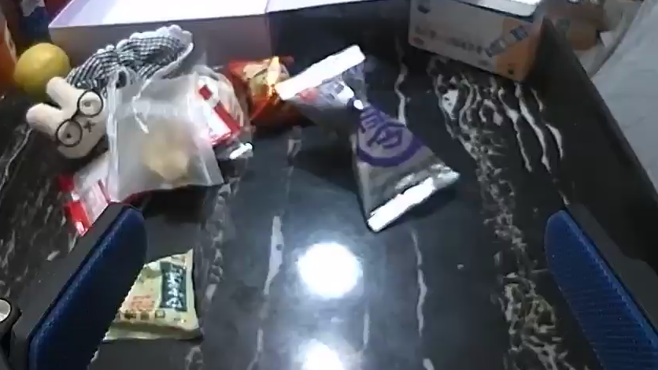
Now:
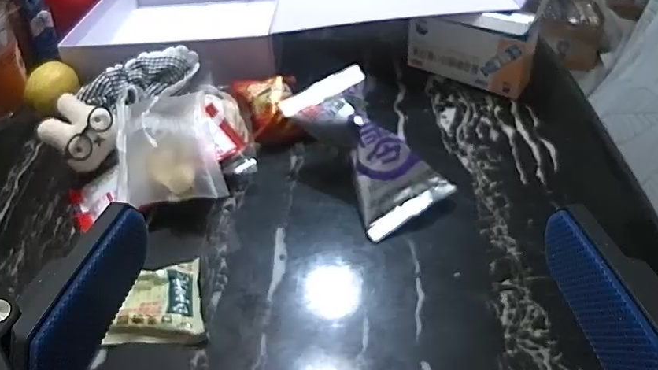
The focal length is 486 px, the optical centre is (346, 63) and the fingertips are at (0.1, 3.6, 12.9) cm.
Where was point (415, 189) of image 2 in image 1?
[418, 176]
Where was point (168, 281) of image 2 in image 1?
[160, 274]
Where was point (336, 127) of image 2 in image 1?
[335, 111]
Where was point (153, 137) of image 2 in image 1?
[144, 122]
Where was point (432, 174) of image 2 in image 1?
[435, 160]
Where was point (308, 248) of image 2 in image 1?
[306, 237]
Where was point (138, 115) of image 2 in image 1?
[130, 99]
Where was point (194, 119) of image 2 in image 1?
[188, 102]
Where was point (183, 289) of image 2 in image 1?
[176, 282]
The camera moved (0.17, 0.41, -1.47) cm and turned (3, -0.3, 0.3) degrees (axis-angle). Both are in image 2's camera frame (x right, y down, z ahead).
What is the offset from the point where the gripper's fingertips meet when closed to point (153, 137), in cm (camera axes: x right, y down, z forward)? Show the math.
Same point in image 1: (144, 122)
Lens distortion: too large to triangulate
Estimated depth ~ 29.9 cm
Right of the camera ~ -12.7 cm
Down from the camera ~ 4.9 cm
From the fingertips = (right, down, depth) - fingertips = (-12.7, 4.9, 29.9) - (0.1, 3.6, 12.9) = (-12.8, 1.3, 17.0) cm
Between the fingers? no
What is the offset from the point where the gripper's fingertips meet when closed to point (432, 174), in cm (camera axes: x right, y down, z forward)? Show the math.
Same point in image 1: (435, 160)
Lens distortion: small
With the camera's turn undone = (435, 160) rotated by (-3, 0.3, -0.3) degrees = (439, 186)
Disparity in y = 186 - 174 = 12 px
Pixels from centre = 186 - 63 = 123 px
Depth = (focal length * move down - pixels from centre * move ahead) / disparity = (486 * 0.41 - 123 * (-1.47)) / 12 = (199.26 - (-180.81)) / 12 = 380.07 / 12 = 31.7 cm
Right of the camera ~ 5.8 cm
Down from the camera ~ 7.5 cm
From the fingertips = (right, down, depth) - fingertips = (5.8, 7.5, 31.7) - (0.1, 3.6, 12.9) = (5.7, 3.9, 18.8) cm
Between the fingers? no
